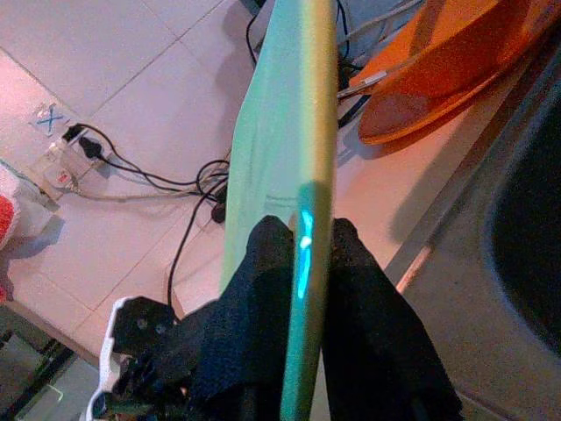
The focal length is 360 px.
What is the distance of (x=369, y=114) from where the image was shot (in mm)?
394

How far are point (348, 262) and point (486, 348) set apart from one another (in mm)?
108

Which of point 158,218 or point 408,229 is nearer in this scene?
point 408,229

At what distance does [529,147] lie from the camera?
21.7cm

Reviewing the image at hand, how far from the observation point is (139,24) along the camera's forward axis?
75.6cm

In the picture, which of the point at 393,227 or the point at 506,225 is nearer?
the point at 506,225

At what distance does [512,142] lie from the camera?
0.222 m

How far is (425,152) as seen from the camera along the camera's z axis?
0.933 ft

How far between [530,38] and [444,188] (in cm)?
15.2

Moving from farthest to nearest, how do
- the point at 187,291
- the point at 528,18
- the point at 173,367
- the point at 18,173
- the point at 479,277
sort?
the point at 18,173 > the point at 187,291 > the point at 528,18 > the point at 173,367 > the point at 479,277

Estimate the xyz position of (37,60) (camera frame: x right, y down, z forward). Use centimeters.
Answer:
(-47.5, -28.7, 68.8)

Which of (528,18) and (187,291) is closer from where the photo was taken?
(528,18)

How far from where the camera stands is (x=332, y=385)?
6.4cm

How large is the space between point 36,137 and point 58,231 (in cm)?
19.1

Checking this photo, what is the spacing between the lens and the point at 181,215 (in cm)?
78.2

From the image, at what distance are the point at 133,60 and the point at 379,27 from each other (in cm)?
51.0

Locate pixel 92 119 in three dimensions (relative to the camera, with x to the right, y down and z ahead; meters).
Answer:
(-0.382, -0.177, 0.716)

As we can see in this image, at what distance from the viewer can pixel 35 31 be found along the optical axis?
68.8cm

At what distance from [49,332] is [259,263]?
2.790ft

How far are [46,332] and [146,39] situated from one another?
2.175 feet

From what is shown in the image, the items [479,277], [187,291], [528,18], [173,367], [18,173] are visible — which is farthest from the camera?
[18,173]

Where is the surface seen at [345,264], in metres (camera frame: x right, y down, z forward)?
(0.013, 0.011, 0.068)

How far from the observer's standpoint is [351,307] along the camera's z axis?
0.062m
